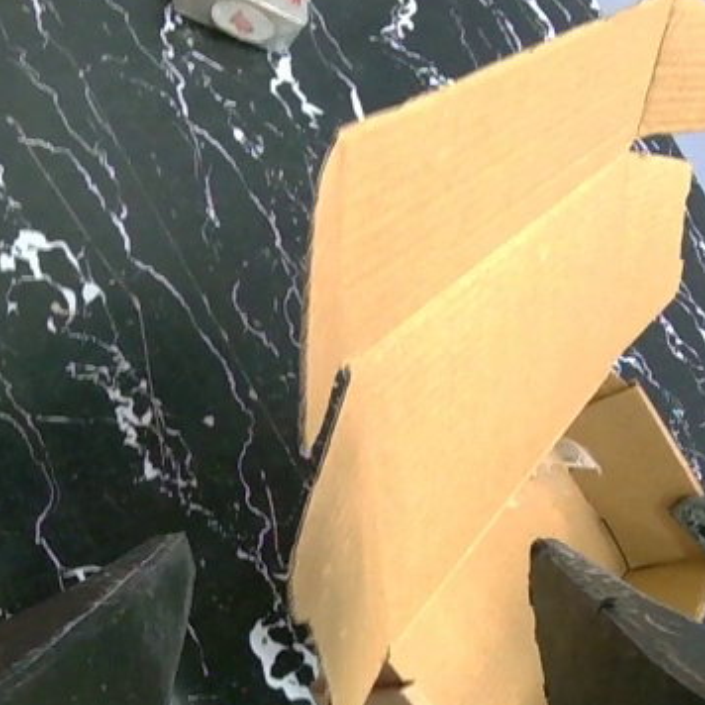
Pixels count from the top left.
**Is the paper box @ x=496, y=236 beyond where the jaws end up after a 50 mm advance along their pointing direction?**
Yes.

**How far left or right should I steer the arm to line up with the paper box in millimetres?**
35 mm right.

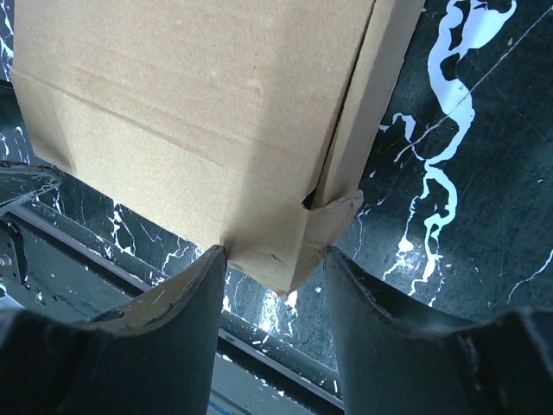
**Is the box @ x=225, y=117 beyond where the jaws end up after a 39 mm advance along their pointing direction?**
No.

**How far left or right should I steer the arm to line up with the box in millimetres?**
18 mm left.

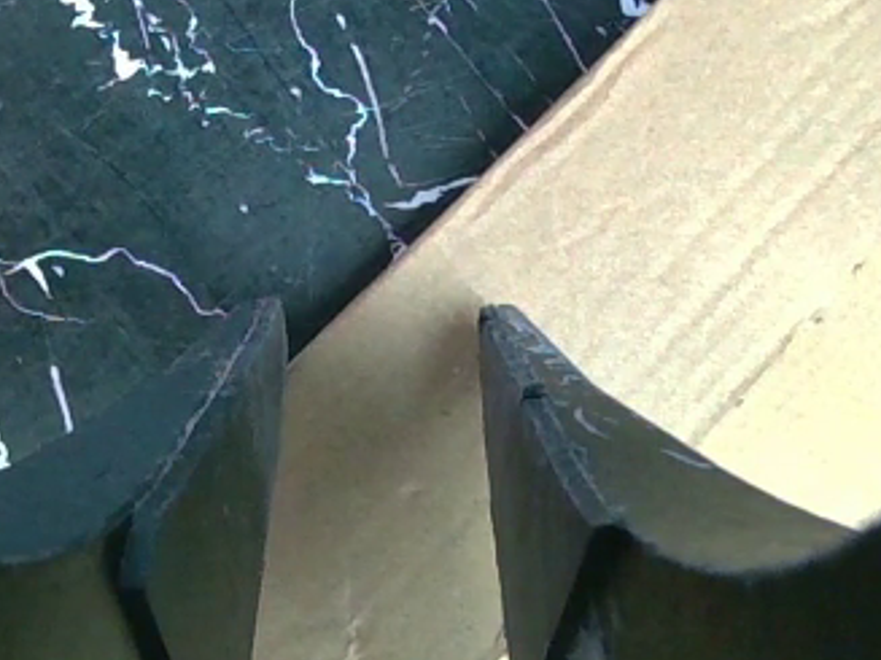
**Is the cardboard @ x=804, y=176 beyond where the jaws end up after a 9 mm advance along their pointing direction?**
Yes.

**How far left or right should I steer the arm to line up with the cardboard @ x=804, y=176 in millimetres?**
64 mm right.

